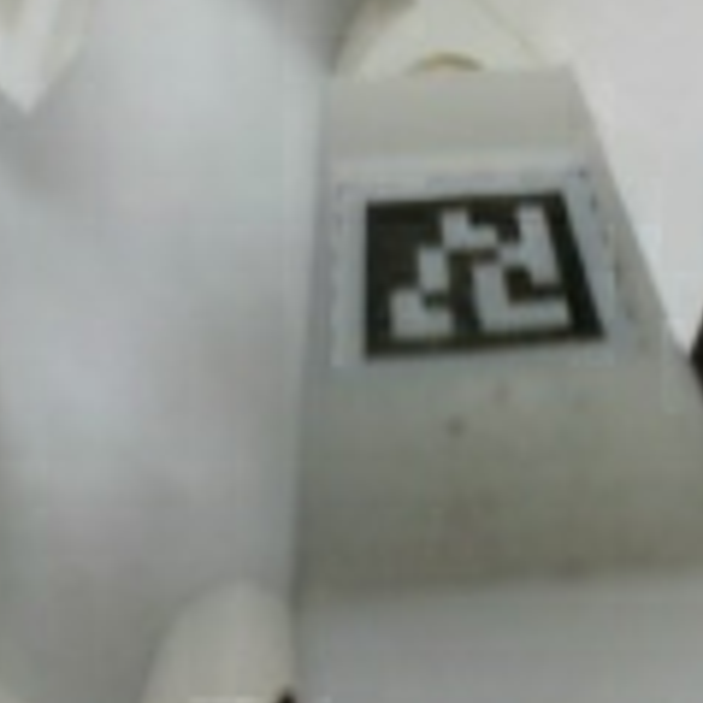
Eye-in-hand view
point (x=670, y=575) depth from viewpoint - 7 centimeters
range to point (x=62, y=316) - 18 centimeters
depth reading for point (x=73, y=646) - 19 centimeters
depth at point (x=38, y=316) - 18 centimeters
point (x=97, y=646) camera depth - 19 centimeters
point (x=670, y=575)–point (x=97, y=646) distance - 14 centimeters
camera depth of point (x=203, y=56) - 17 centimeters
